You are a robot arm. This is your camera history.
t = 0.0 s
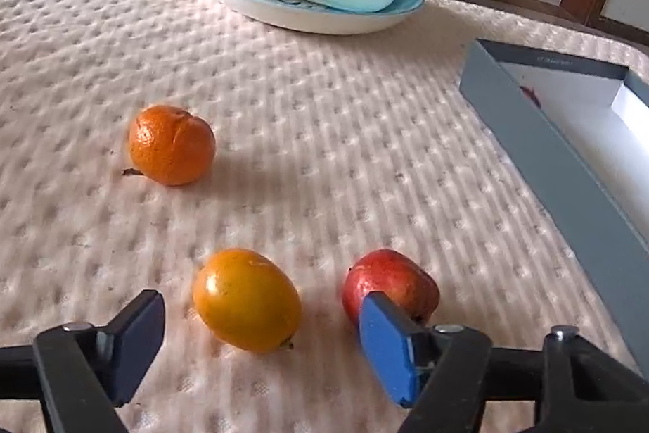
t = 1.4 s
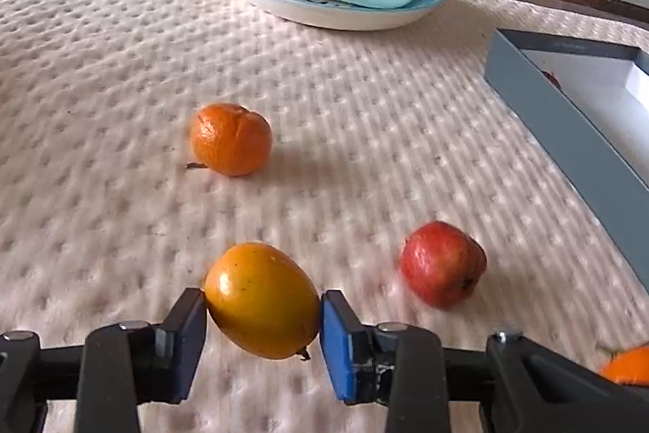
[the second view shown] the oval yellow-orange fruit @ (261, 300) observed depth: 14.2 cm.
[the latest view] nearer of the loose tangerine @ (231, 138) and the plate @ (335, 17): The loose tangerine.
